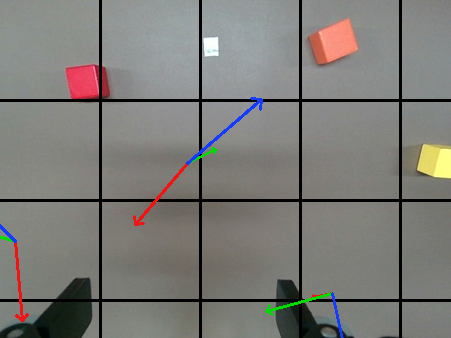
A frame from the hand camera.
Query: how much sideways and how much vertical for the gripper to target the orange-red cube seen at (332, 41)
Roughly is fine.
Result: Right 0.20 meters, up 0.22 meters.
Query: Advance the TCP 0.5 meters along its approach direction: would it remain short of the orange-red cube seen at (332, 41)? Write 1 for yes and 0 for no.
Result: 0
